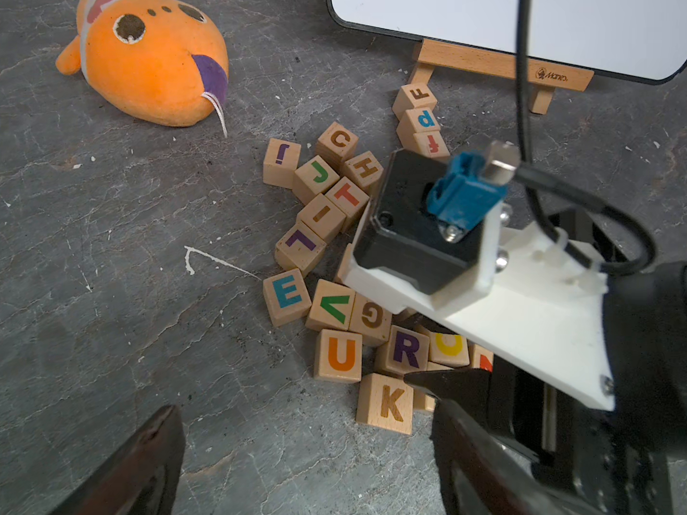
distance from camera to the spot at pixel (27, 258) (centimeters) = 22.5
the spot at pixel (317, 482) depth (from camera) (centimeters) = 22.4
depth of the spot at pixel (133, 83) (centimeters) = 22.4
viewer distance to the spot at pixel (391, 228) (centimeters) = 9.5
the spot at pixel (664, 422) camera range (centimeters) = 11.1
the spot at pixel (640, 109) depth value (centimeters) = 47.1
